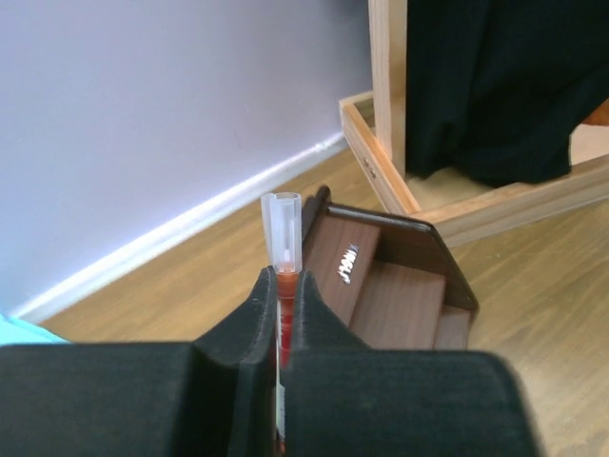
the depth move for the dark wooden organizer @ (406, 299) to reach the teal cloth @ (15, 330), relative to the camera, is farther
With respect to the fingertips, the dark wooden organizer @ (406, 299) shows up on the right side of the frame.
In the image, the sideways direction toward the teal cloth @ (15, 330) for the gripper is left.
